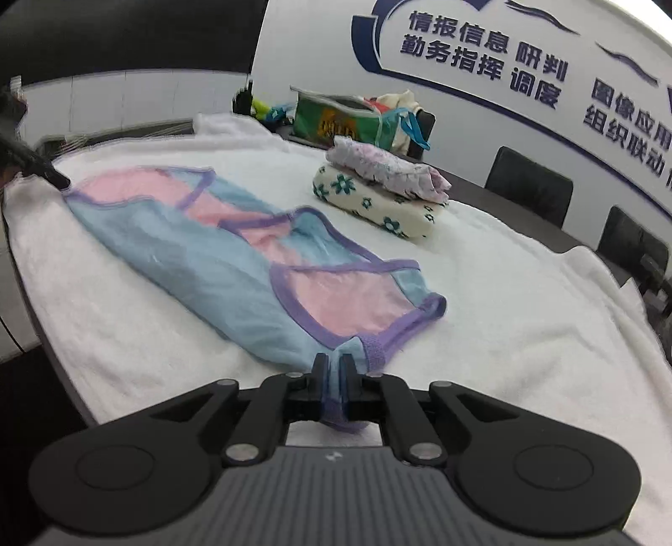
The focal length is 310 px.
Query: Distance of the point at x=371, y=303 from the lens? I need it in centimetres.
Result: 25.8
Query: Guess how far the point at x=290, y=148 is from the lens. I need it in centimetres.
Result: 67.1
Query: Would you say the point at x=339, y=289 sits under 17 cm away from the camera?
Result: no
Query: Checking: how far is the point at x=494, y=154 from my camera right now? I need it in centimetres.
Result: 218.6
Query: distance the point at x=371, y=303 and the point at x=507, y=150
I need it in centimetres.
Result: 165.0
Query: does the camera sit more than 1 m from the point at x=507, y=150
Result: yes
